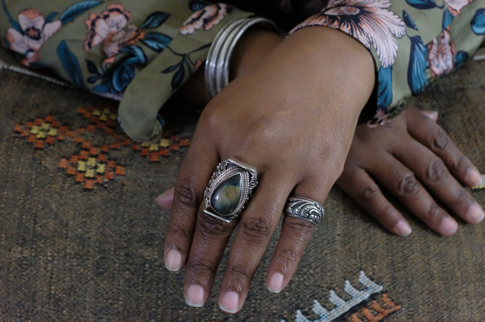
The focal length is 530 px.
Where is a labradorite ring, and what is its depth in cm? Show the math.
Location: (230, 189)
Edge pixels: (215, 217), (244, 162)
Apparent size = √((244 − 215)² + (217 − 162)²) = 62 px
Actual size ≈ 3.4 cm
Distance = focal length × actual size ÷ apparent size = 530 × 3.4 ÷ 62 = 29.1 cm
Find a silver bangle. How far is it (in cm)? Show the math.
Location: (226, 50)
Edge pixels: (206, 87), (253, 17)
Apparent size = √((253 − 206)² + (87 − 17)²) = 84 px
Actual size ≈ 5.9 cm
Distance = focal length × actual size ÷ apparent size = 530 × 5.9 ÷ 84 = 37.2 cm
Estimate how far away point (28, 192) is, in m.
0.364
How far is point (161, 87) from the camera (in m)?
0.363
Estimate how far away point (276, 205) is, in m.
0.295
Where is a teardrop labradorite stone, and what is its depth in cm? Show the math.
Location: (227, 195)
Edge pixels: (218, 213), (238, 173)
Apparent size = √((238 − 218)² + (213 − 173)²) = 45 px
Actual size ≈ 2.5 cm
Distance = focal length × actual size ÷ apparent size = 530 × 2.5 ÷ 45 = 29.4 cm
